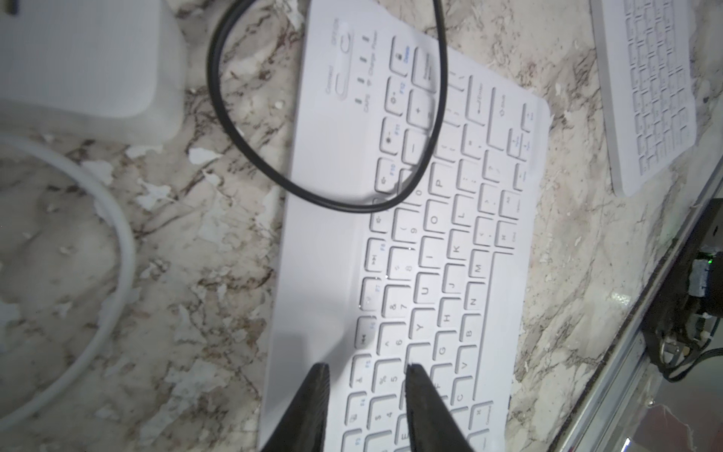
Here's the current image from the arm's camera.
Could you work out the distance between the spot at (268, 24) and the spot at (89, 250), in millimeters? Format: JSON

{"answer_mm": 96}

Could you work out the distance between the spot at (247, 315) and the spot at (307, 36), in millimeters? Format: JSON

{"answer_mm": 105}

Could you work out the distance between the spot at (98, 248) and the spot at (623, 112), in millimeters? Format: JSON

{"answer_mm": 330}

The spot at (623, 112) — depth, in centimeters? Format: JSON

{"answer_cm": 20.2}

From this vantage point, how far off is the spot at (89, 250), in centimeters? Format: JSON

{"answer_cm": 8.1}

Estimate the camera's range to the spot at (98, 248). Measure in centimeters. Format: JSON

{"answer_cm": 8.2}

